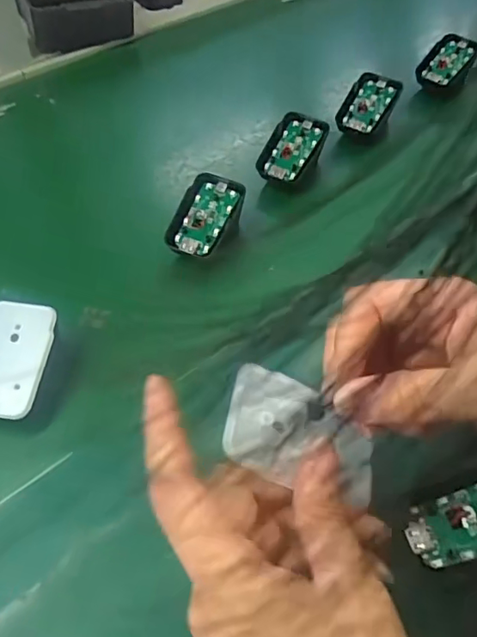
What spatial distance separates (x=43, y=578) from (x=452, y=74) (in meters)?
0.56

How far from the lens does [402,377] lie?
21.2 cm

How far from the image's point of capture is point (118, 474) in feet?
1.08

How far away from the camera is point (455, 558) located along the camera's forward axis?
28.2 centimetres

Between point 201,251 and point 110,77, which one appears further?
point 110,77

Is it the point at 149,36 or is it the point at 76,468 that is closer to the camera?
the point at 76,468

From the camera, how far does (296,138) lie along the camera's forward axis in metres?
0.46

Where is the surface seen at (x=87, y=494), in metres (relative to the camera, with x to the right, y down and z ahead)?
(-0.088, 0.102, 0.322)

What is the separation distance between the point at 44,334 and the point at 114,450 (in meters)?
0.08

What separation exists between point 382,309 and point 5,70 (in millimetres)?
516

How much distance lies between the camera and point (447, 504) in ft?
0.96

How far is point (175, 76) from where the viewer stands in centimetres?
61.1

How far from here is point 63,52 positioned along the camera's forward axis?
563 mm

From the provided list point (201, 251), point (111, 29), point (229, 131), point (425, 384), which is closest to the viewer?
point (425, 384)

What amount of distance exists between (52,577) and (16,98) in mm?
451

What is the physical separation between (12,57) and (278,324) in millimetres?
422

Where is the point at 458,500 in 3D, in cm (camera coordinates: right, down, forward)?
(11.6, 9.5, 29.3)

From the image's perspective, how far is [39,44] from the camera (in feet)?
1.81

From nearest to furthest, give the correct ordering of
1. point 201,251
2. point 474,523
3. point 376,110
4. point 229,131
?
point 474,523
point 201,251
point 376,110
point 229,131

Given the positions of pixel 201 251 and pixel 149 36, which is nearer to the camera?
pixel 201 251

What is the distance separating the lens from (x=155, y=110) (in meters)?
0.62

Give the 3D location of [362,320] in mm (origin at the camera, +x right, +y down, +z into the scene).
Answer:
(50, 0, 216)

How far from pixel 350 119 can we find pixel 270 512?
39.0 cm
